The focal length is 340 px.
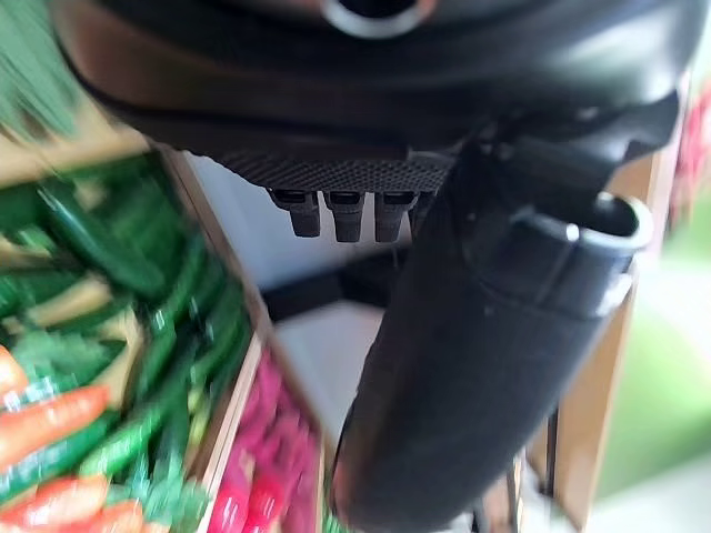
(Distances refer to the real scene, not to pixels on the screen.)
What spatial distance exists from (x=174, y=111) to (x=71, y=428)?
0.352 metres

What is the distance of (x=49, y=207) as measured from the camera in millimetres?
330

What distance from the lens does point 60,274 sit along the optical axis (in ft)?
1.074

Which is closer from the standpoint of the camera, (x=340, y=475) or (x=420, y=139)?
(x=420, y=139)

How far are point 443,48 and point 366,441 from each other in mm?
76

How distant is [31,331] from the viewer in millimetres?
283

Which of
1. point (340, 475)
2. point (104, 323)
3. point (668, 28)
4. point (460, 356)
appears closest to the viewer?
point (668, 28)

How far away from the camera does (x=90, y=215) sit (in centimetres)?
37.9

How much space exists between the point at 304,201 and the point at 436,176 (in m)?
0.071

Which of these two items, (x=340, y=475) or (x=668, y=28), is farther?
(x=340, y=475)

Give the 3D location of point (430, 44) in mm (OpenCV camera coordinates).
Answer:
(6, -27, 38)

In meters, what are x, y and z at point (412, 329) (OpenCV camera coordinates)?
(0.007, 0.009, 0.062)

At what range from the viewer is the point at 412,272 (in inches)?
2.42

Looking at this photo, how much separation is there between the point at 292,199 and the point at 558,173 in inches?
3.90

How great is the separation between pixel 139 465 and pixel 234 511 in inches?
6.82

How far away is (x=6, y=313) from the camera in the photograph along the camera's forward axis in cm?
26.7

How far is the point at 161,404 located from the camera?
38.2 centimetres

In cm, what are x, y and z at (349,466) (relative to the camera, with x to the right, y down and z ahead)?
(-0.6, 4.8, 8.8)

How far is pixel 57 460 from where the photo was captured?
268 mm

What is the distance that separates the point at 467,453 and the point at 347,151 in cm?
6.0

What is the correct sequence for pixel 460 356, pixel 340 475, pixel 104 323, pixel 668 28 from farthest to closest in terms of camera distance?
pixel 104 323 → pixel 340 475 → pixel 460 356 → pixel 668 28

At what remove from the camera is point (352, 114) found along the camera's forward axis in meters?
0.046

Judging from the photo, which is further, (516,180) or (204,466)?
(204,466)
